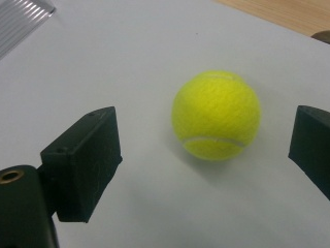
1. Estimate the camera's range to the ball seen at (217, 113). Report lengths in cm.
It's roughly 14.1 cm from the lens.
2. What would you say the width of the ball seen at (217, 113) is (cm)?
Around 6.2 cm, I'd say.
